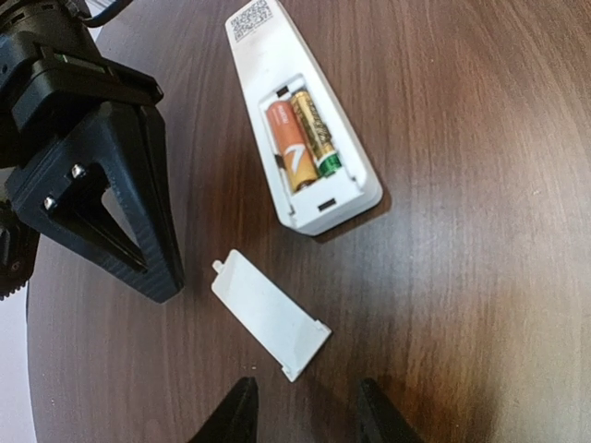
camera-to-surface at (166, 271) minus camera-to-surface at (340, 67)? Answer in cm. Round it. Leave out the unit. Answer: -2
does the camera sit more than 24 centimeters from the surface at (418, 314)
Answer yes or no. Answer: No
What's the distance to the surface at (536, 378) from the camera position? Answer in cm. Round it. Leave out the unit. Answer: 7
